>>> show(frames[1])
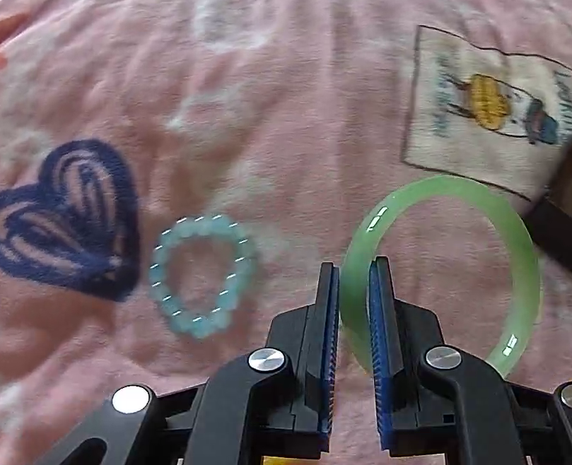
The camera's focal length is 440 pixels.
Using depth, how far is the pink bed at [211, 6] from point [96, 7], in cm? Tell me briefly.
Looks like 12.9 centimeters.
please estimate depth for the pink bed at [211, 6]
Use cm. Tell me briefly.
It's about 36.7 centimeters away.
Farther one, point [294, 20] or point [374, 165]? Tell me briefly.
Looks like point [294, 20].
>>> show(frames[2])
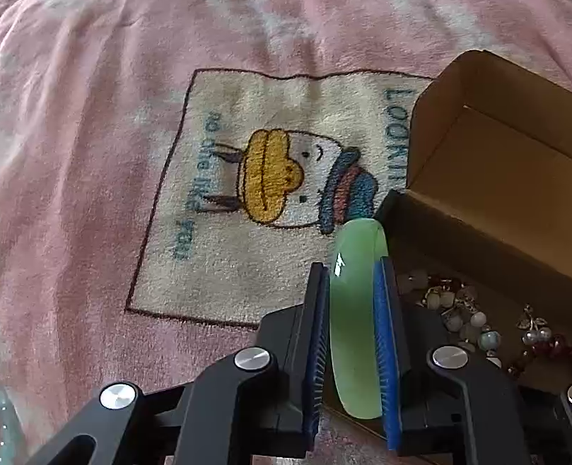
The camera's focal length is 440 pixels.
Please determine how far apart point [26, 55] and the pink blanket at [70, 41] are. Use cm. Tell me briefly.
Straight line: 5.2 centimeters.
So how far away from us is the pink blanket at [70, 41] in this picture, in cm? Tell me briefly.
Maybe 32.4 centimeters.
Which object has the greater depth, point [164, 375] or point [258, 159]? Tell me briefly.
Looks like point [258, 159].
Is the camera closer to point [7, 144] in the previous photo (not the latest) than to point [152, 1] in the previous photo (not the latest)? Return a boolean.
True
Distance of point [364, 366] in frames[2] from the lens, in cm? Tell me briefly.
Roughly 11.8 centimeters from the viewpoint.
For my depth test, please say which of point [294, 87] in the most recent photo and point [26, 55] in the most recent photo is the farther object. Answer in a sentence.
Point [26, 55] in the most recent photo is the farther one.
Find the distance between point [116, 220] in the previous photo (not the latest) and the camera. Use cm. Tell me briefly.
25.6 centimeters from the camera.
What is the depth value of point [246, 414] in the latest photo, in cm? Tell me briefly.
Approximately 7.6 centimeters.
